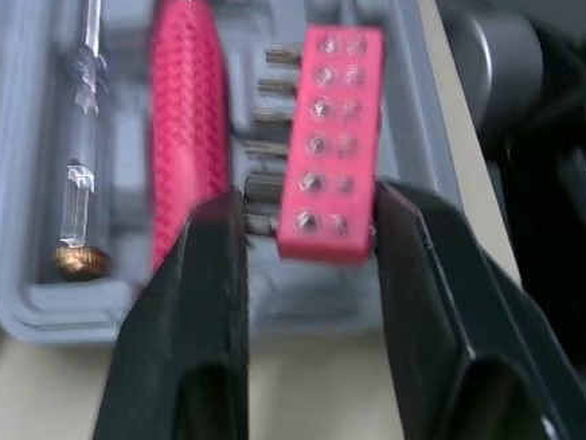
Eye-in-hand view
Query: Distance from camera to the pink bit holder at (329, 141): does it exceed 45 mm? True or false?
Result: true
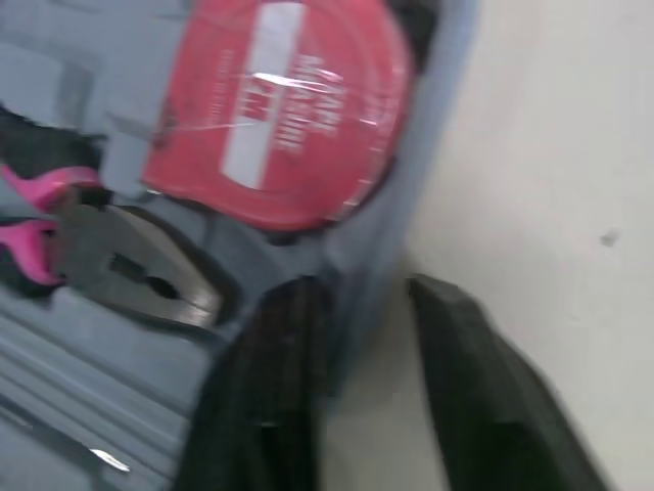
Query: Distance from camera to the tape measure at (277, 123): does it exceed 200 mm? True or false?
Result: false
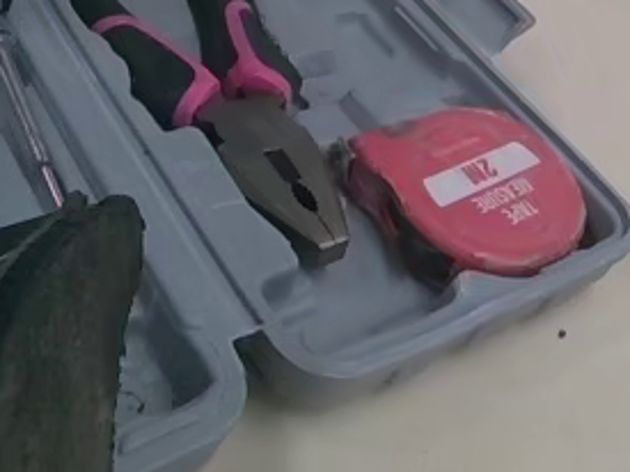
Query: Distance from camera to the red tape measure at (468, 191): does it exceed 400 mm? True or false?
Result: false
